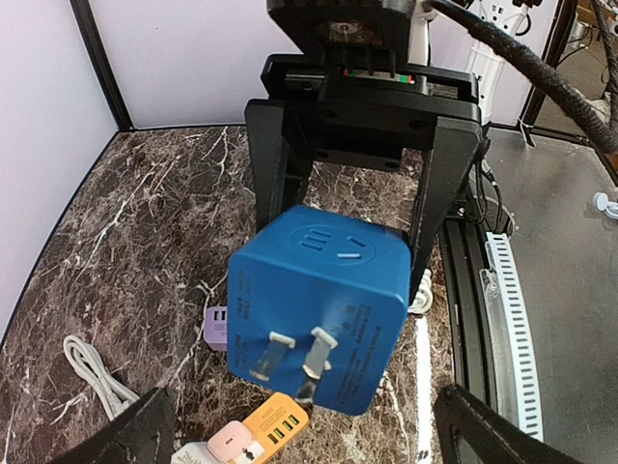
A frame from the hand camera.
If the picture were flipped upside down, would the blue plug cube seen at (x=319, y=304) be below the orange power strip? Yes
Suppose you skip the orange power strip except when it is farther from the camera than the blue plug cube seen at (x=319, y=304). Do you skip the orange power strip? No
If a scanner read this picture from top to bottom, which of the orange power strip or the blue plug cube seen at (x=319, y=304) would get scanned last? The orange power strip
